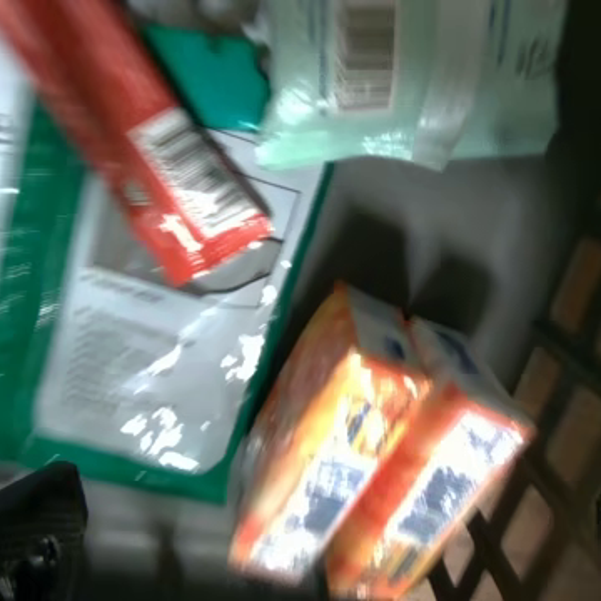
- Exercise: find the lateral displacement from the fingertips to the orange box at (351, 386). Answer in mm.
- right by 4 millimeters
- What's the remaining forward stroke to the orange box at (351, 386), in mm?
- ~42 millimeters
